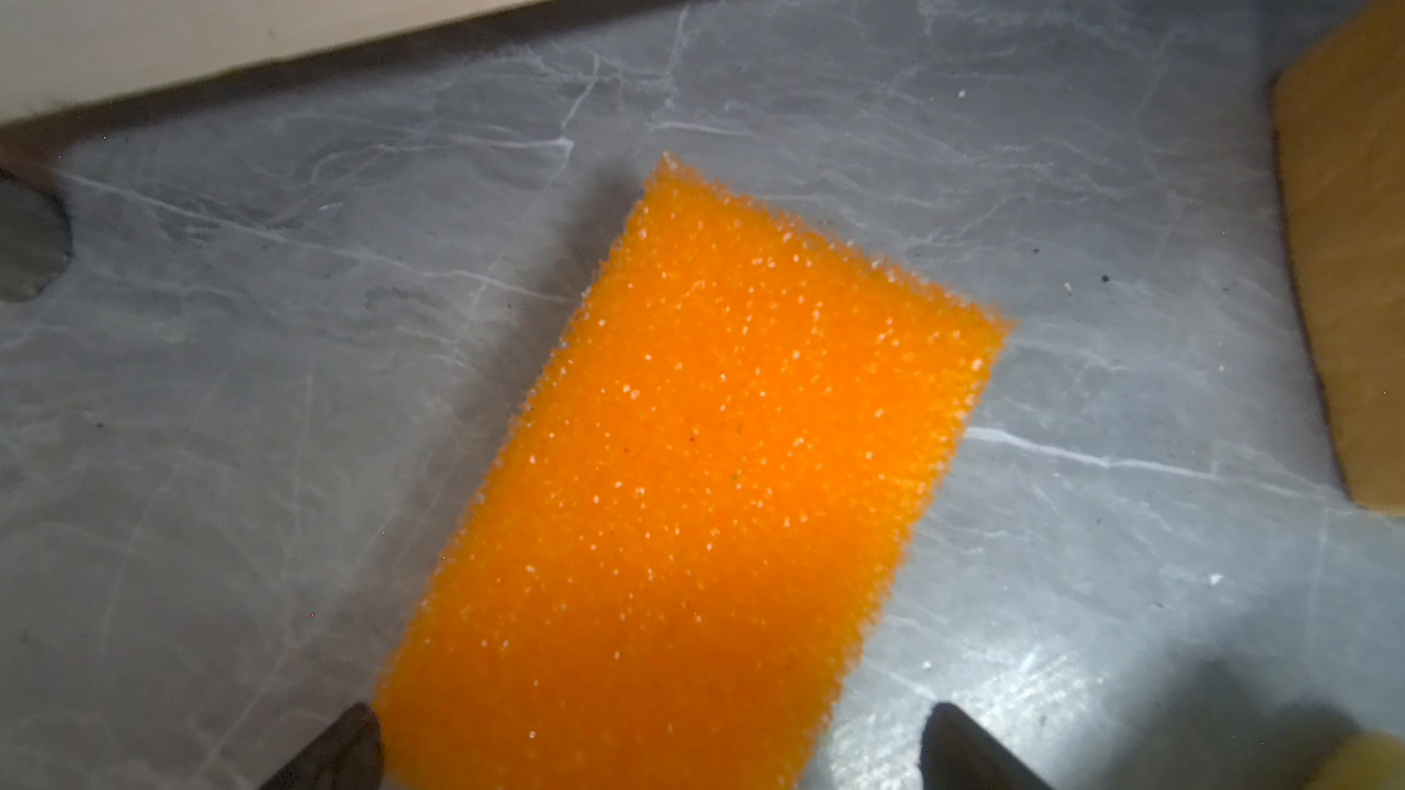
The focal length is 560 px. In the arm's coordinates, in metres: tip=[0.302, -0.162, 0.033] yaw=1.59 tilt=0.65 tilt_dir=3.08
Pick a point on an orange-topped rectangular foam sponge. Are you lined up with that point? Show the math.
Orange-topped rectangular foam sponge: at (688, 536)
Spot straight below the gripper: (644, 703)
Error right in the image ≈ 0.007 m
Error up in the image ≈ 0.032 m
Image right, in the arm's axes = (cos(yaw), sin(yaw)) = (cos(1.59), sin(1.59)) = (-0.019, 1.000)
Image up, in the arm's axes = (-sin(yaw), cos(yaw)) = (-1.000, -0.019)
Move = error right × image right + error up × image up = 0.007 × (-0.019, 1.000) + 0.032 × (-1.000, -0.019) = (-0.032, 0.006) m
Target = tip + move = (0.302, -0.162) + (-0.032, 0.006) = (0.270, -0.156) m
Distance to move = √((-0.032)² + 0.006²) = 0.033 m
Lined up (within 0.02 m)? 0.033 ≥ 0.02, so no
